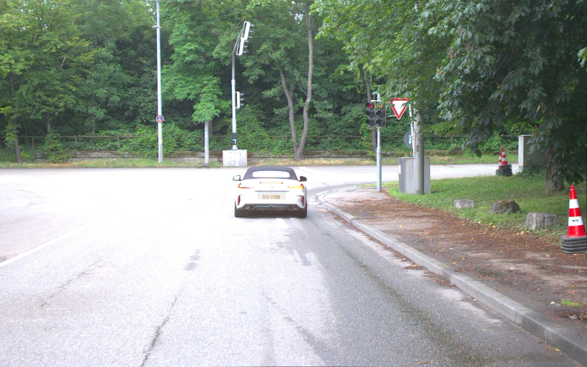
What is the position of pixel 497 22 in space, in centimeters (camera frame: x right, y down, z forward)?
(331, -250, 1681)

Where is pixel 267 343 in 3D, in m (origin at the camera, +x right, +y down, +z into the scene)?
(-0.20, 1.37, 8.80)

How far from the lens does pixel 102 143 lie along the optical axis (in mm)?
62762

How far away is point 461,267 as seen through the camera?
1387 centimetres

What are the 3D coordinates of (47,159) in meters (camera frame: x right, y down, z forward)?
(-14.38, -1.17, 61.74)

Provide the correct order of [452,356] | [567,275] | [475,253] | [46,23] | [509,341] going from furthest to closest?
[46,23]
[475,253]
[567,275]
[509,341]
[452,356]

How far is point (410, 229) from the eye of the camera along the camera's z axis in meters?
21.1

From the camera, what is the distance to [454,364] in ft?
26.0

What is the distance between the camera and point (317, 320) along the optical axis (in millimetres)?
10116

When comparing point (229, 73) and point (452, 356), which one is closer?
point (452, 356)

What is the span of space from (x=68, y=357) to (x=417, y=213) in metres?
18.5

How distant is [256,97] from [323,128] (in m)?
5.04

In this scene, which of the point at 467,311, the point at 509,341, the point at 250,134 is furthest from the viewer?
the point at 250,134

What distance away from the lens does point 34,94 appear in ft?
195

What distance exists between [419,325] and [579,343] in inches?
82.3

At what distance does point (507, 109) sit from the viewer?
19037mm

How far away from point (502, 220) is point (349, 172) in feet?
104

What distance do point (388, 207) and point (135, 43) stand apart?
42.6 m

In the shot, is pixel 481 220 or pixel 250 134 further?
pixel 250 134

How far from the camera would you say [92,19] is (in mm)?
66405

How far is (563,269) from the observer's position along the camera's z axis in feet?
43.7

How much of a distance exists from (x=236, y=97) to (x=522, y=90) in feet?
160
